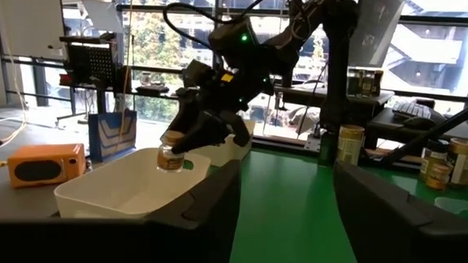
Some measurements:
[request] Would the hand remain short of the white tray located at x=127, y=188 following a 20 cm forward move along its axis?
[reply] yes
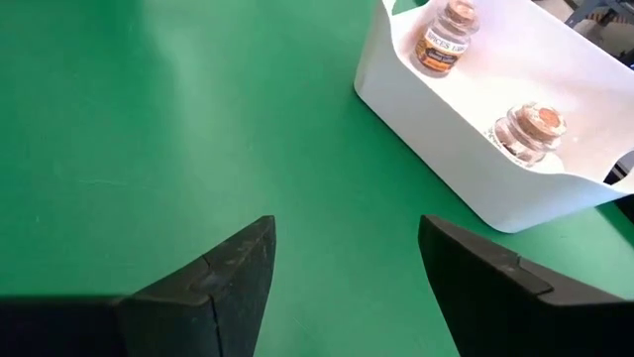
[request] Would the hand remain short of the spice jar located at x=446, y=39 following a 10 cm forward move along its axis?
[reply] yes
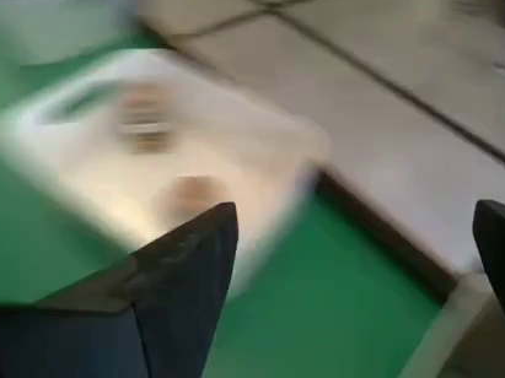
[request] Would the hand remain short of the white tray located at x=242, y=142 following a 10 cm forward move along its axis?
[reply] yes
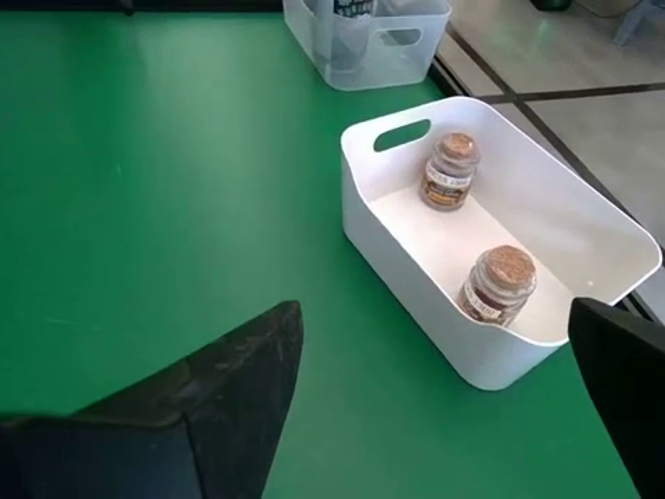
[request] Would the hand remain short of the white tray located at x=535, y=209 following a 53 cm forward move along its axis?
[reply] no
